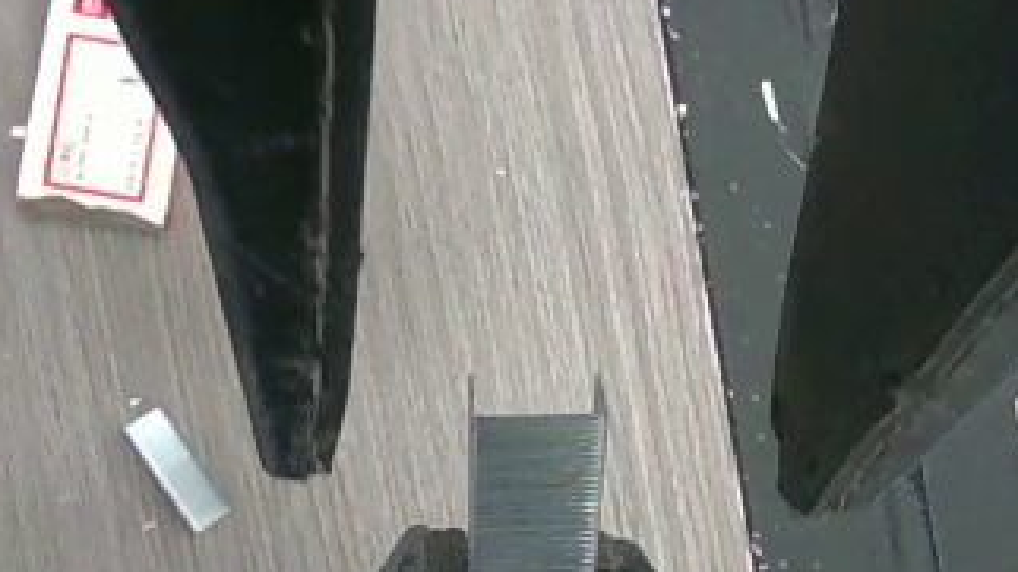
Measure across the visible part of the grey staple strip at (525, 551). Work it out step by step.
Actual size ~ 1.2 cm
Edges: (471, 550), (595, 554)
Size in the image = sqrt((595 - 471)**2 + (554 - 550)**2) = 124 px
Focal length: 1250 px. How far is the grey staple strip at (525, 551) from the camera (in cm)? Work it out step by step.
Depth = focal length * actual size / size in the image = 1250 * 1.2 / 124 = 12.1 cm
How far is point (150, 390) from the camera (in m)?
0.346
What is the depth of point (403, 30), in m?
0.365
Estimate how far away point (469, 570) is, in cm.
12.3
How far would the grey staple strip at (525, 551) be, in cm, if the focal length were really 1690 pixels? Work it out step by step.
Depth = focal length * actual size / size in the image = 1690 * 1.2 / 124 = 16.4 cm
